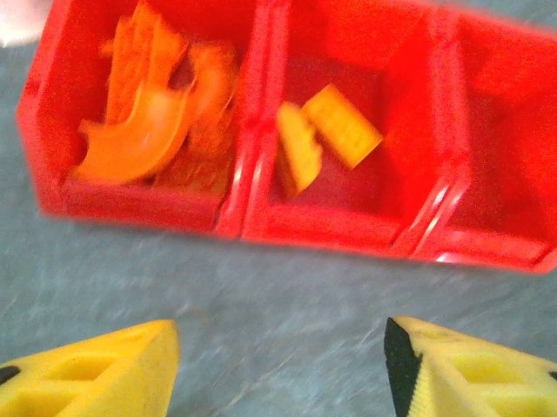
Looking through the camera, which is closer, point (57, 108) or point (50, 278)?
point (57, 108)

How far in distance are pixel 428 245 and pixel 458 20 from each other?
0.537ft

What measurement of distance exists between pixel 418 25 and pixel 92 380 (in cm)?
28.7

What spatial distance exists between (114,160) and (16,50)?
140mm

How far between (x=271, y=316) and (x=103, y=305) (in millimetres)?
113

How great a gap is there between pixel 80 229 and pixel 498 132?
1.197 feet

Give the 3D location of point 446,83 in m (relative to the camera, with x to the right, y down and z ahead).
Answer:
(0.115, -0.084, 0.227)

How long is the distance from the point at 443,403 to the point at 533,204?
0.28 m

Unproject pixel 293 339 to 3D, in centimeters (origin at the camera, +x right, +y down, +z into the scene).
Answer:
(1.4, 9.3, 24.3)

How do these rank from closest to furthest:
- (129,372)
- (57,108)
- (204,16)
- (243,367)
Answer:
(129,372) → (57,108) → (243,367) → (204,16)

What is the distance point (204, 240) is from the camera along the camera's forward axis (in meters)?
0.25

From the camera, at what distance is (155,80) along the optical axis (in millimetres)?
221

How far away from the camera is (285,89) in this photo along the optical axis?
0.29 meters

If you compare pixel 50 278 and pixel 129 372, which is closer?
pixel 129 372

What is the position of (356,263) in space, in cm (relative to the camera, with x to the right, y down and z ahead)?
(6.4, 4.2, 26.7)

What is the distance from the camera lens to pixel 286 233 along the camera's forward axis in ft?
0.73

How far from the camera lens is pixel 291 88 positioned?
291 mm

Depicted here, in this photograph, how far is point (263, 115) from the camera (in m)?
0.19

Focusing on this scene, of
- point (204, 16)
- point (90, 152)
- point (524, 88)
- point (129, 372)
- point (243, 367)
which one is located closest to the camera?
point (129, 372)

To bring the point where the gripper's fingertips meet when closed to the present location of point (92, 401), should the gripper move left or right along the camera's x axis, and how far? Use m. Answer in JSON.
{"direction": "left", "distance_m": 0.031}

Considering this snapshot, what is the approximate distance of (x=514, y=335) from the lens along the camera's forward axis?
10.95 inches

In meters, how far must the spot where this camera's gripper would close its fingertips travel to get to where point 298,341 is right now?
0.16

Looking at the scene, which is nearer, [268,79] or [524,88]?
[268,79]

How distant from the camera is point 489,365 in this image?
70 millimetres

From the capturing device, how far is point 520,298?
0.944ft

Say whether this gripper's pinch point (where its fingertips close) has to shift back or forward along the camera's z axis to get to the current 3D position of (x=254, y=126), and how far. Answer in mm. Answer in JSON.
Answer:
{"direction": "forward", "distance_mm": 98}

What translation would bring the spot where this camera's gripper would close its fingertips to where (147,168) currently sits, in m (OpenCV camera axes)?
(-0.077, -0.059, 0.111)
